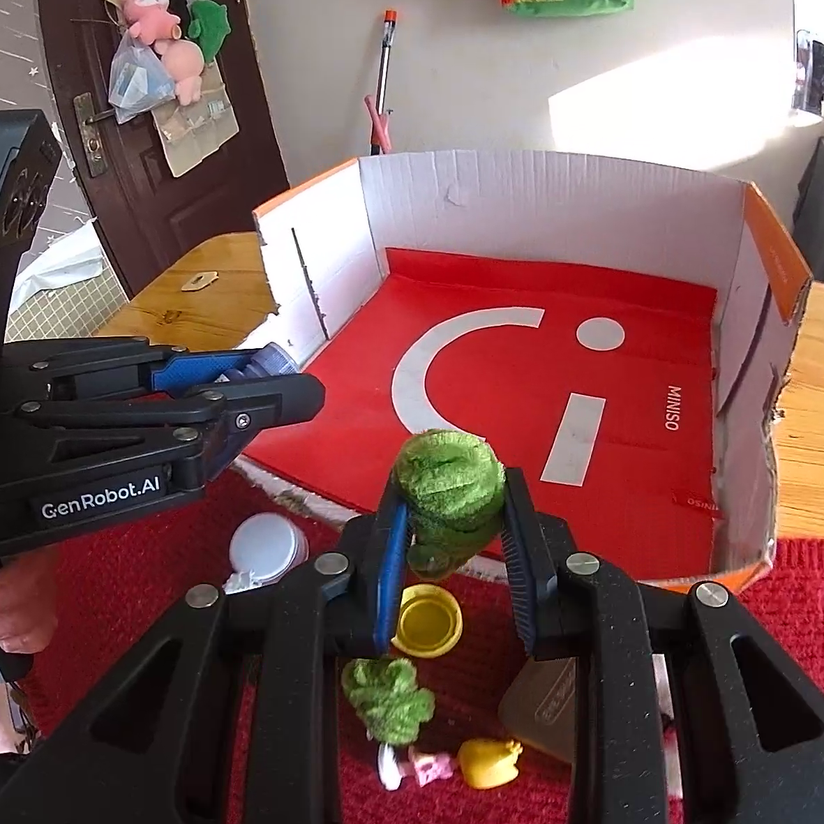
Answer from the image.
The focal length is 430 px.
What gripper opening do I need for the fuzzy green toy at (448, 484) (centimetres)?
2.3 cm.
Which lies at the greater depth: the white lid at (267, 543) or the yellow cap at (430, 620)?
The white lid.
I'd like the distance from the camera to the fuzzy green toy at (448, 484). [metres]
0.097 m.
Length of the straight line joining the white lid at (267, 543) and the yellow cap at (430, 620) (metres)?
0.085 m.
